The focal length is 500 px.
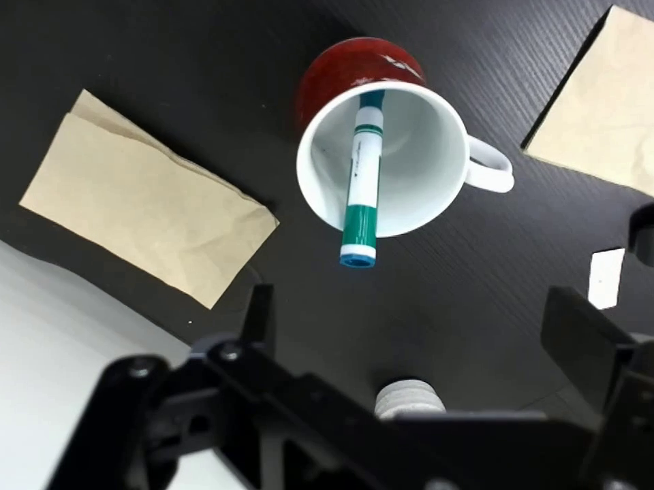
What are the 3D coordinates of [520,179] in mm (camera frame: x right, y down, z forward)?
(149, -51, 391)

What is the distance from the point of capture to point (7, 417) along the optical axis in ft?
1.43

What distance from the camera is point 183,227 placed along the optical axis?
384mm

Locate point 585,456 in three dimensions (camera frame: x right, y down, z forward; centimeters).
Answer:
(4.0, 3.3, 7.9)

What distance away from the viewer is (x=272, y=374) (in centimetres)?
10.5

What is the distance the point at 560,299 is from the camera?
0.495 feet

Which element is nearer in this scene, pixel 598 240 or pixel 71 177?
pixel 71 177

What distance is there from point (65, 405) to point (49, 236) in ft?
0.62

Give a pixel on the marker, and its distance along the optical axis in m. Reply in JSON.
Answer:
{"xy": [364, 178], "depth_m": 0.278}

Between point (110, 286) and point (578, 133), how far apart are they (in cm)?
38.9

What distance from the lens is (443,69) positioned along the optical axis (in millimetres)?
336

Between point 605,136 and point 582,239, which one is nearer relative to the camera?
point 605,136

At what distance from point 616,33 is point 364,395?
389mm

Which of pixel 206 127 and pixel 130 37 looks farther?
pixel 206 127

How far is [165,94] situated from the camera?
13.00 inches

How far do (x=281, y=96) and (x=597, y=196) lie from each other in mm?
265

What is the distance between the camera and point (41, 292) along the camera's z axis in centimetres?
49.5

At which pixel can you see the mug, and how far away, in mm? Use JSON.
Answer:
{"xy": [345, 68], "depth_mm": 278}

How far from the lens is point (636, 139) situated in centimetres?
38.1
